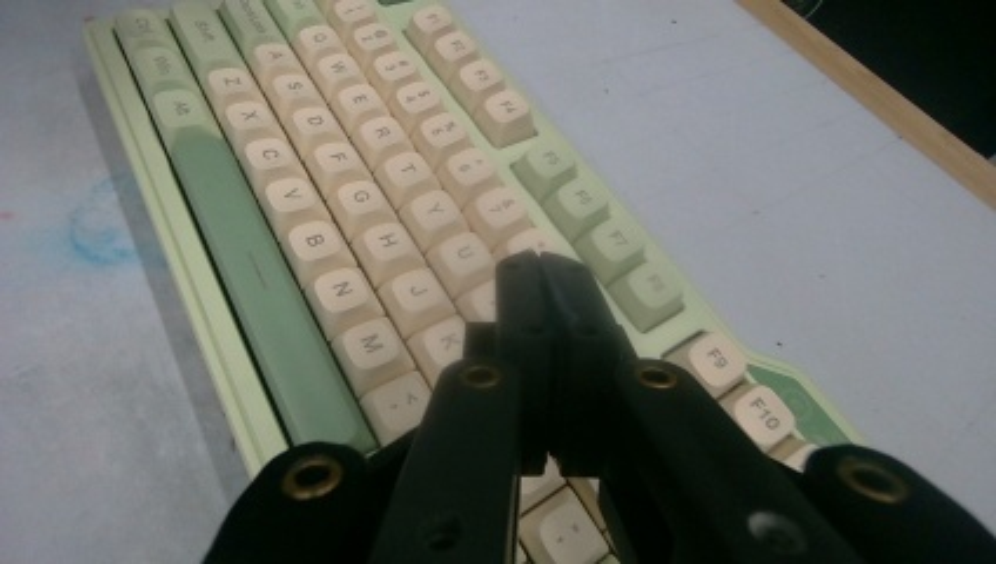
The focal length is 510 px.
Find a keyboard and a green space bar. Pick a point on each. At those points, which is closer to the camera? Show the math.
Keyboard: pixel (353, 165), depth ~ 16.8 cm
Green space bar: pixel (306, 384), depth ~ 13.0 cm
Compare the depths: 13.0 < 16.8
Closer to the camera: green space bar
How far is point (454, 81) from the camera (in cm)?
19.8
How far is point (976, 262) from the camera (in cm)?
26.2
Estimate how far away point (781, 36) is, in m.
0.376
